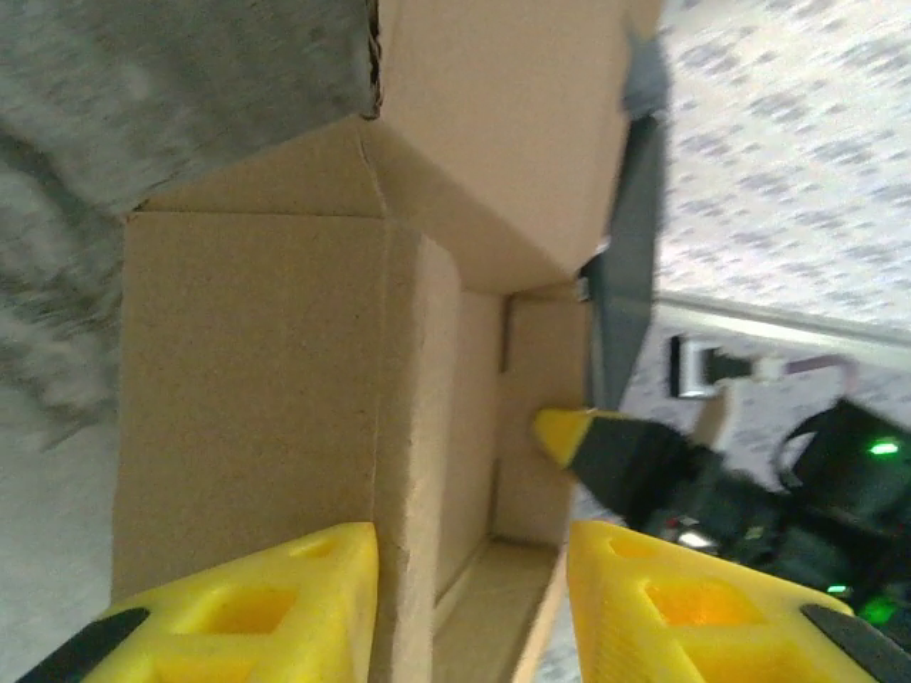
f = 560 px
The tall brown cardboard box at column 330, row 369 closer than 2 cm to the fingertips? Answer yes or no.
Answer:
no
